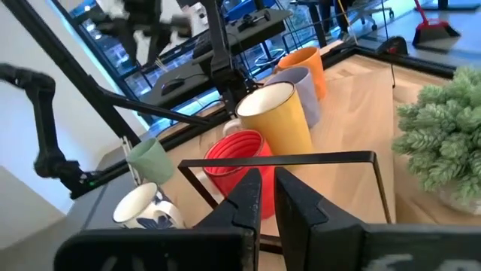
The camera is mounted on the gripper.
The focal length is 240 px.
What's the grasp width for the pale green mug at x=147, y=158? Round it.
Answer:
I'd put it at 9 centimeters.
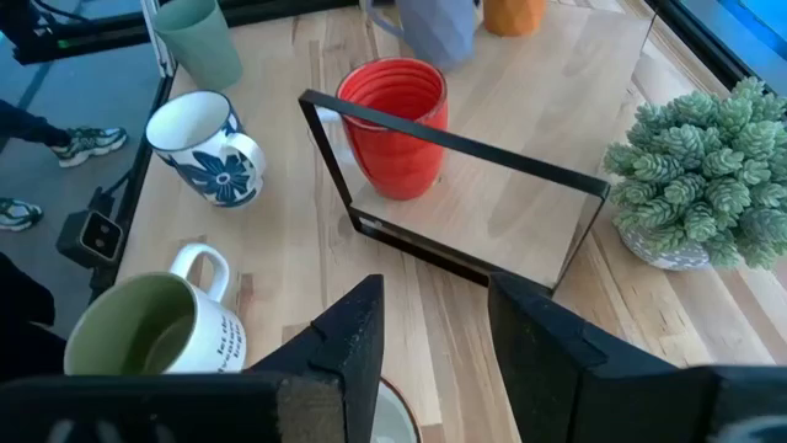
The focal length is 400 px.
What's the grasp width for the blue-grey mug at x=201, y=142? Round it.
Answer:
I'd put it at 8 centimeters.
